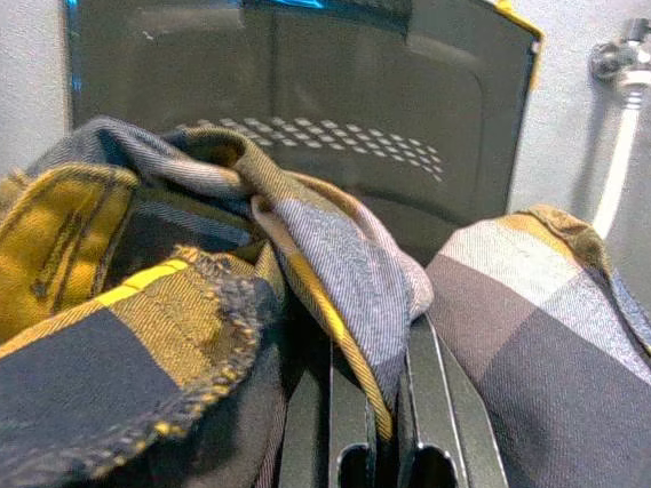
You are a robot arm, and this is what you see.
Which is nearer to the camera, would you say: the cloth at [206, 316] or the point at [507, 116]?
the cloth at [206, 316]
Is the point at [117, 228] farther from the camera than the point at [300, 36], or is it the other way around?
the point at [300, 36]
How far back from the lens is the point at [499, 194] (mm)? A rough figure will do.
543 millimeters
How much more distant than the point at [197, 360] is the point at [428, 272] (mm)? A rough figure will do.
43 millimeters
